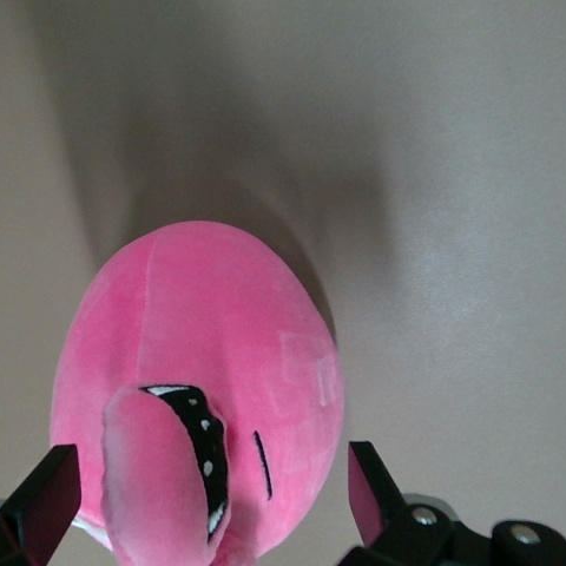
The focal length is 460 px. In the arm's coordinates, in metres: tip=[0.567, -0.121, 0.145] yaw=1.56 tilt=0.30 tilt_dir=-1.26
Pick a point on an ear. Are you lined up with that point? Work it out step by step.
Ear: pixel (153, 472)
Spot straight below the gripper: (214, 451)
Gap right in the picture ~ -0.006 m
Gap up in the picture ~ 0.013 m, after correcting for the viewing angle (in raw pixels, the point is below the landing spot)
Picture right, in the arm's axes = (cos(yaw), sin(yaw)) = (cos(1.56), sin(1.56)) = (0.011, 1.000)
Picture up, in the arm's axes = (-sin(yaw), cos(yaw)) = (-1.000, 0.011)
Move = gap right * picture right + gap up * picture up = -0.006 * (0.011, 1.000) + 0.013 * (-1.000, 0.011) = (-0.013, -0.006) m
New position = tip + move = (0.567, -0.121) + (-0.013, -0.006) = (0.554, -0.127) m
Length of the move = sqrt((-0.013)**2 + (-0.006)**2) = 0.014 m
Lined up (within 0.02 m)? 0.014 < 0.02, so yes
